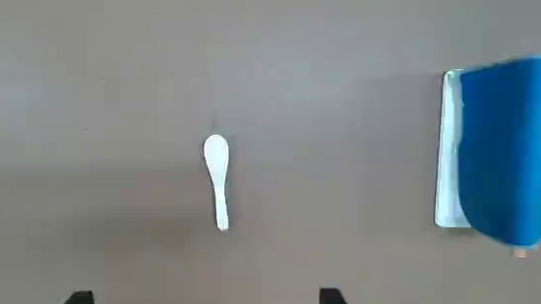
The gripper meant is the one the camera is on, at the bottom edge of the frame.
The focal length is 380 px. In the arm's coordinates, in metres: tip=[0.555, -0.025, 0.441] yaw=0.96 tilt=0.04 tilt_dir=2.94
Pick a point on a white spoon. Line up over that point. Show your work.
White spoon: at (215, 146)
Spot straight below the gripper: (231, 170)
Error right in the image ~ -0.022 m
Error up in the image ~ 0.038 m
Image right, in the arm's axes = (cos(yaw), sin(yaw)) = (cos(0.96), sin(0.96)) = (0.574, 0.819)
Image up, in the arm's axes = (-sin(yaw), cos(yaw)) = (-0.819, 0.574)
Move = error right * image right + error up * image up = -0.022 * (0.574, 0.819) + 0.038 * (-0.819, 0.574) = (-0.044, 0.004) m
New position = tip + move = (0.555, -0.025) + (-0.044, 0.004) = (0.511, -0.021) m
Distance to move = sqrt((-0.044)**2 + 0.004**2) = 0.044 m
Lined up before moving (within 0.02 m)? 0.044 >= 0.02, so no
